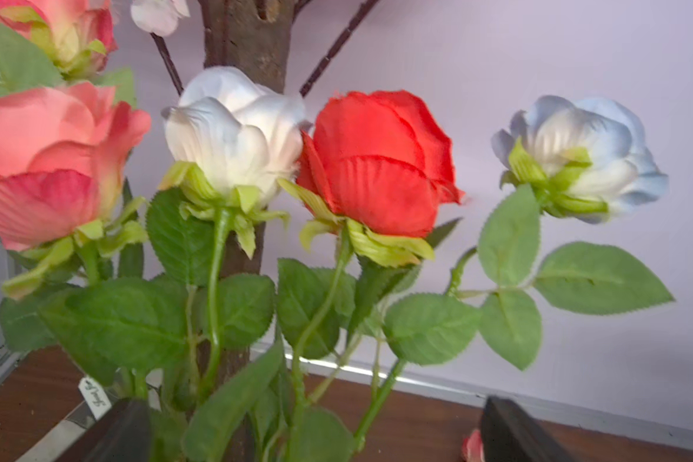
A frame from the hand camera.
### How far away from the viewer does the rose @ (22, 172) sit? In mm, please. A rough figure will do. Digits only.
130

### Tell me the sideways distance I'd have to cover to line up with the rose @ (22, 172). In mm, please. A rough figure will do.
left by 95

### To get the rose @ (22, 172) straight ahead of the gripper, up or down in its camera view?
up

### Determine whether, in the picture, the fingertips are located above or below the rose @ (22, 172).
below

